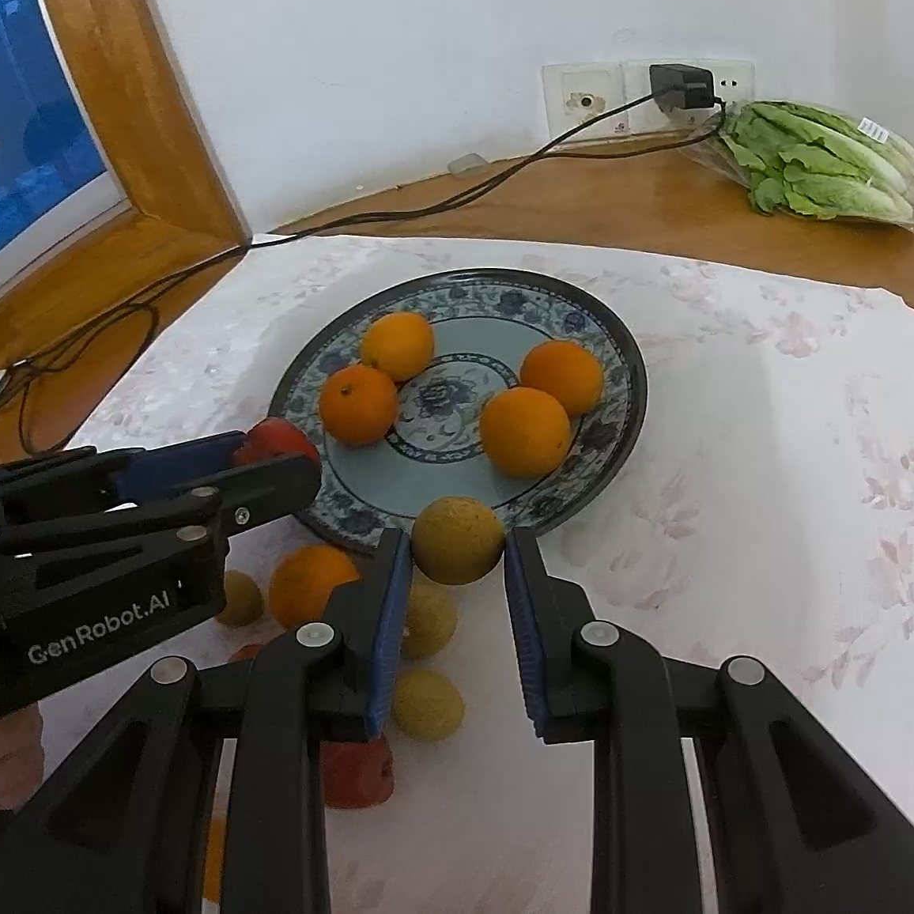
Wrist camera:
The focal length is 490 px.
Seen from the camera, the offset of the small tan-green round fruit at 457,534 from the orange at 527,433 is 25 millimetres left, 22 millimetres down and 63 millimetres back.
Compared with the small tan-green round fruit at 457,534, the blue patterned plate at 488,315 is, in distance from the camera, farther.
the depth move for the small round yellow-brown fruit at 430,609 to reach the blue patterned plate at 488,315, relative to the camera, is farther
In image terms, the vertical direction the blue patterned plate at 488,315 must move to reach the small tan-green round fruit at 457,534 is down.
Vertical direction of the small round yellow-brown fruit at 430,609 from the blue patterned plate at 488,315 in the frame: down
